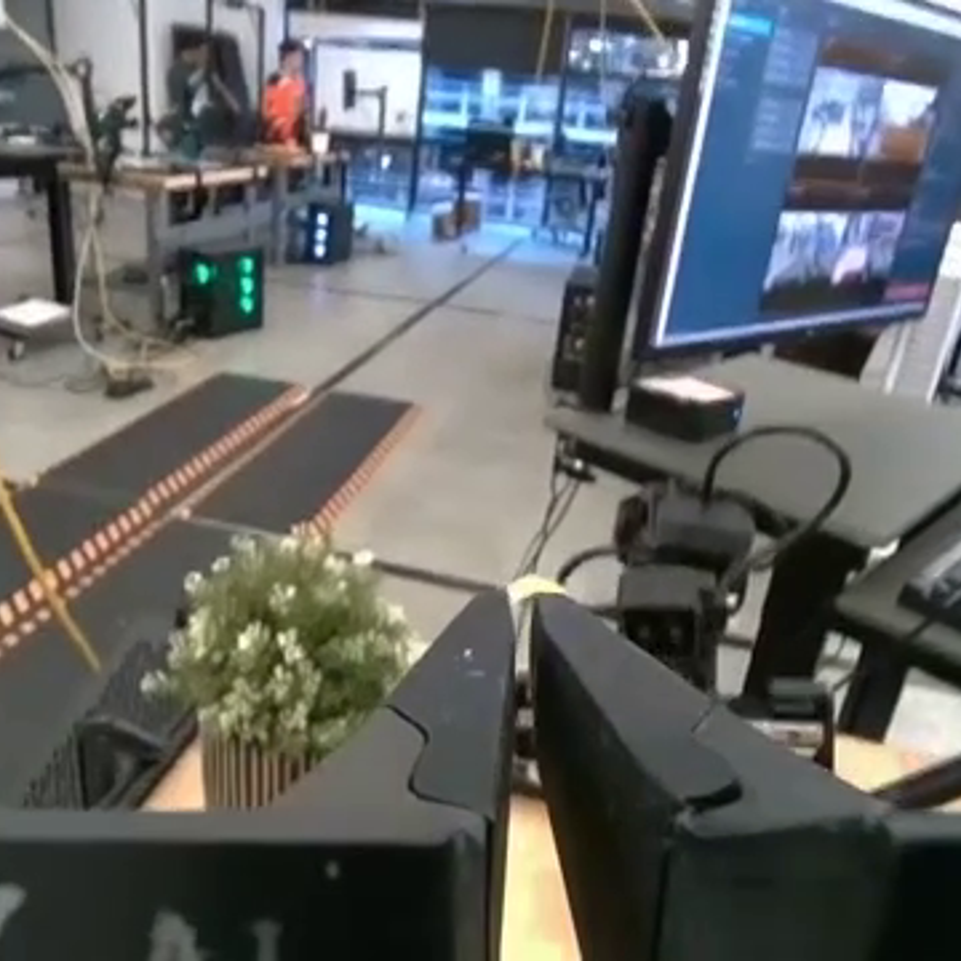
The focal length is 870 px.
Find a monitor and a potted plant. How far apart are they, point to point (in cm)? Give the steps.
Monitor: at (839, 89), depth ~ 98.8 cm
Potted plant: at (286, 663), depth ~ 52.9 cm
Gap across the image ~ 79.4 cm
Depth gap = 98.8 - 52.9 = 45.9 cm
Straight-line distance = sqrt(gap across the image**2 + depth gap**2) = sqrt(79.4**2 + 45.9**2) = 91.7 cm
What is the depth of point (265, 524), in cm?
274.2
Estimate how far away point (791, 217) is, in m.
1.023
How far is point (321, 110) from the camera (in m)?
5.426
